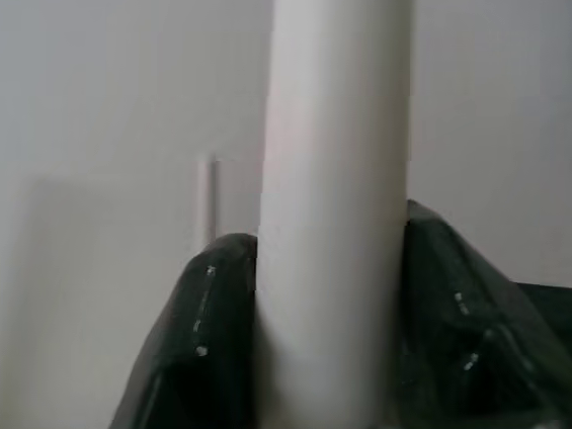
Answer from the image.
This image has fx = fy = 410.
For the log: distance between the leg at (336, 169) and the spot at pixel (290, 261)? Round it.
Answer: 2 centimeters
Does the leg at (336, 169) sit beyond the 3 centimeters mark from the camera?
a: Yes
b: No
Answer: a: Yes
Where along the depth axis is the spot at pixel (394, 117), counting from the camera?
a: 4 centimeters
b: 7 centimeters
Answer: b: 7 centimeters
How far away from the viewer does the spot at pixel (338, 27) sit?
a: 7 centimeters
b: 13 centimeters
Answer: a: 7 centimeters
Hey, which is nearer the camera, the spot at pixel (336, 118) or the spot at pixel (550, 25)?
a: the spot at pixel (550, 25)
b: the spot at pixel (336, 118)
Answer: b: the spot at pixel (336, 118)
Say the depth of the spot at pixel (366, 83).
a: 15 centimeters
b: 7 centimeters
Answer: b: 7 centimeters
